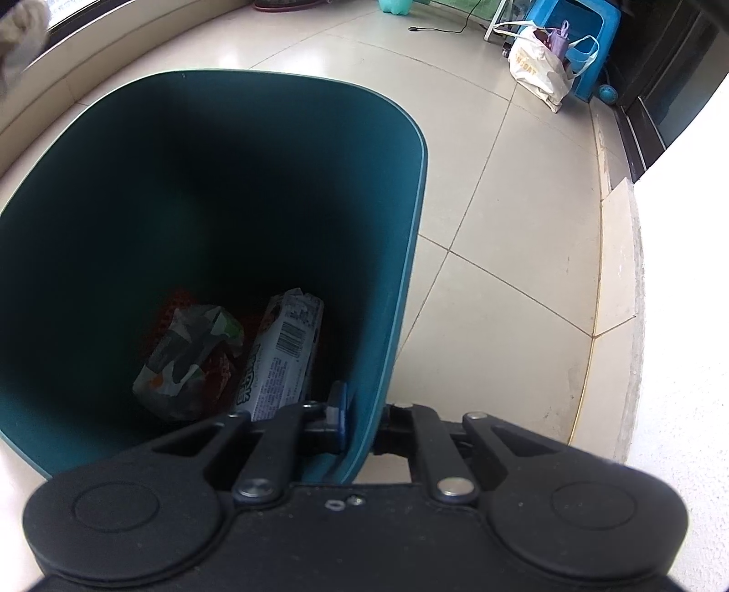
- distance from camera to the point at (443, 205): 0.509 meters
- distance from camera to the point at (573, 304): 0.478 meters
- distance from camera to the point at (434, 357): 0.407 meters
- distance from camera to the point at (589, 109): 0.849 meters
- distance from camera to the point at (482, 210): 0.520 meters
